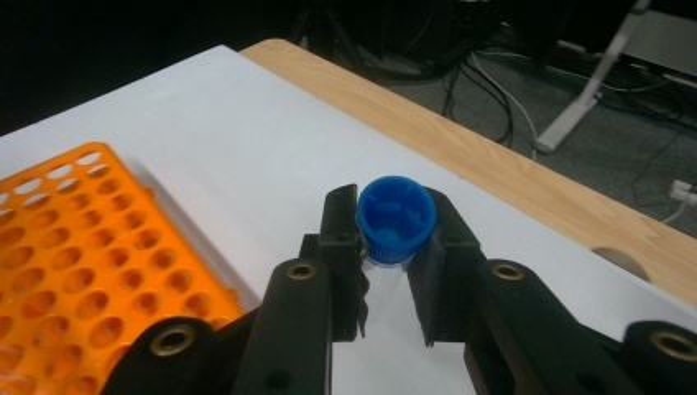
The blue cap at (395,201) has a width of 0.02 m.
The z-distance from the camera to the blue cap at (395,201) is 0.09 m.
